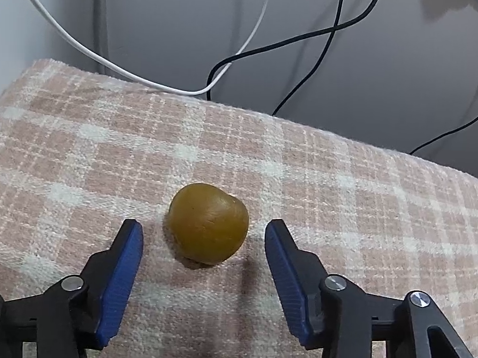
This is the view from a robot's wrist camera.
A puck slides from the plaid cloth at (379, 216) horizontally toward the right border of the image. Will it go over the image's central vertical line?
Answer: no
Was the camera aimed too far left to have the plaid cloth at (379, 216) centred?
Answer: yes
